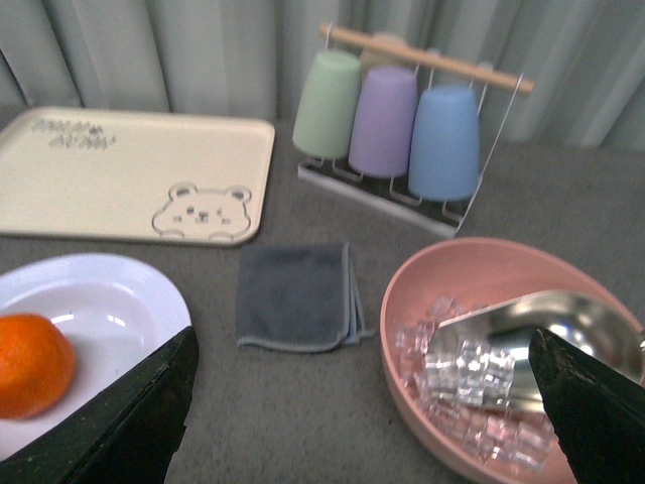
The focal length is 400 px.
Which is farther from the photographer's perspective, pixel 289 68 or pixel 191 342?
pixel 289 68

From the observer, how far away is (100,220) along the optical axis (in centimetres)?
47.9

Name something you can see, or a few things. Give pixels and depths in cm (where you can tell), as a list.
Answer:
- metal scoop (545, 323)
- plate (112, 304): 38.5 cm
- pink bowl (418, 304): 36.4 cm

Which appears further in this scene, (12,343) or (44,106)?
(44,106)

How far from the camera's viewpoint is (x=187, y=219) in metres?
0.486

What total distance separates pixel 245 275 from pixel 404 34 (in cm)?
42.4

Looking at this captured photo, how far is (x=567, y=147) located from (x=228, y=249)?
604mm

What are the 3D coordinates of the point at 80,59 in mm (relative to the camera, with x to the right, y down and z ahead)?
(-373, -287, 610)

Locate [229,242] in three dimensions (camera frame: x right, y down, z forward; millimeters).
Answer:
(-107, -5, 458)

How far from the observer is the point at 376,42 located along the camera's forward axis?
45.9 centimetres

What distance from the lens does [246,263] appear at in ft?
1.437

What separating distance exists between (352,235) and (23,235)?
382 millimetres

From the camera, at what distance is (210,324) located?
1.280ft

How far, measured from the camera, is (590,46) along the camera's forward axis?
61.0 cm

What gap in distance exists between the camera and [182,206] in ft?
1.650

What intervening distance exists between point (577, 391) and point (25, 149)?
707 mm

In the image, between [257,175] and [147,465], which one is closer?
[147,465]

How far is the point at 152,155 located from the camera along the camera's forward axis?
0.577 meters
